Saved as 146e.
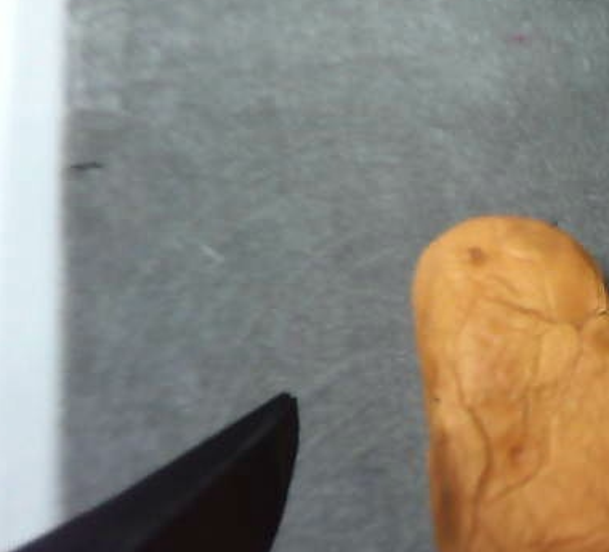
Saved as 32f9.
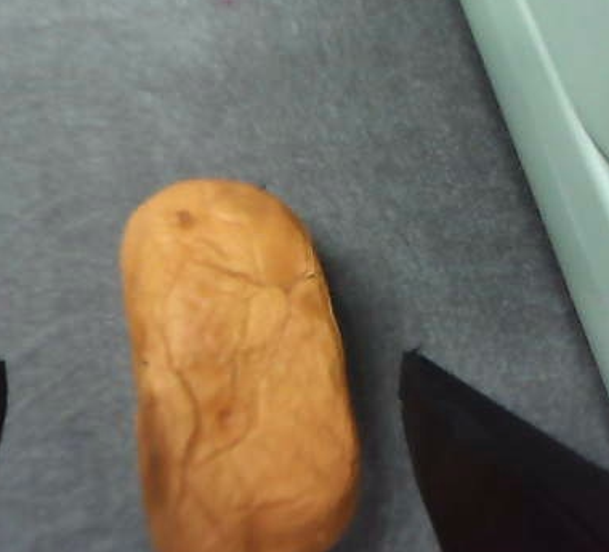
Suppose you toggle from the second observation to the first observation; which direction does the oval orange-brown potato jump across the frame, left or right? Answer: right
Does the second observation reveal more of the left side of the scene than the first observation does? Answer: no
